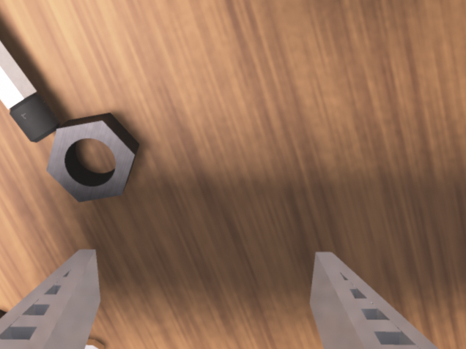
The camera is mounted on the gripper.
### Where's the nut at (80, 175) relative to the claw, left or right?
Left!

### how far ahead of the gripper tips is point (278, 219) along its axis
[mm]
9 millimeters more.

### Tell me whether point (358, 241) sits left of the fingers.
no

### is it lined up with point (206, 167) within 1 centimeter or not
no

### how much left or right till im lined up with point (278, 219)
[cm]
Estimate: 2.1 centimeters right.

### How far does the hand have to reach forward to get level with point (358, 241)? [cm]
Point (358, 241) is 0.9 centimeters ahead.

